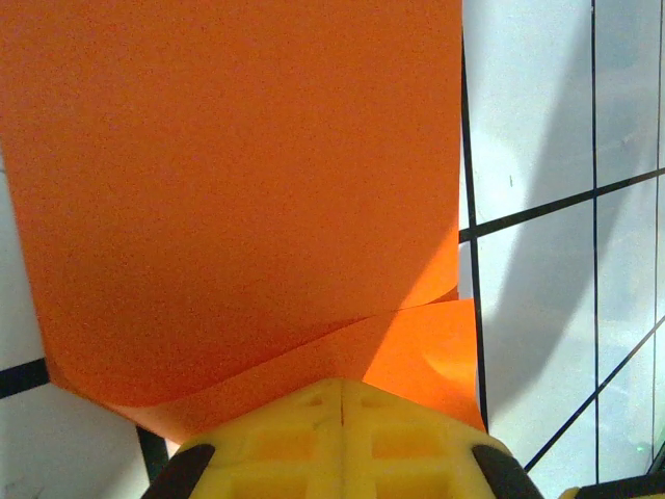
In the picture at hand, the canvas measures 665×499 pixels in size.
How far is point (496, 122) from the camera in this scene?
13.1 centimetres

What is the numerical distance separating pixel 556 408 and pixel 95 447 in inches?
7.04

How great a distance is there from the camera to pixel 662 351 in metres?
0.283

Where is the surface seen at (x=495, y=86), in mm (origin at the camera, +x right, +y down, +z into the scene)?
(52, -52, 130)

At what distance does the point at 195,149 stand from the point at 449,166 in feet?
0.237

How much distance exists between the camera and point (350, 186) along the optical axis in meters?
0.094

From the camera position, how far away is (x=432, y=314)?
114mm

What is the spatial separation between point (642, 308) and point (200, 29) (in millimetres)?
284

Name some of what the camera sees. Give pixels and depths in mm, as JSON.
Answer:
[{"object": "paper", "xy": [229, 177], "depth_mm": 75}]

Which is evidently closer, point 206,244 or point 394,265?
point 206,244

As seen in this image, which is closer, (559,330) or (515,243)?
(515,243)

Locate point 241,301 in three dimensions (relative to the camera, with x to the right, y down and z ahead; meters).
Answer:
(-0.017, 0.010, 0.078)

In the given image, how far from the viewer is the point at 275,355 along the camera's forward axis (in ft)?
0.275

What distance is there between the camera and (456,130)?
116 mm

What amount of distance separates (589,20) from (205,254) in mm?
191

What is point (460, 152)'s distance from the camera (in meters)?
0.121

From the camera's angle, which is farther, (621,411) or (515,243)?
(621,411)

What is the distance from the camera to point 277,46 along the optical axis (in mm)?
80
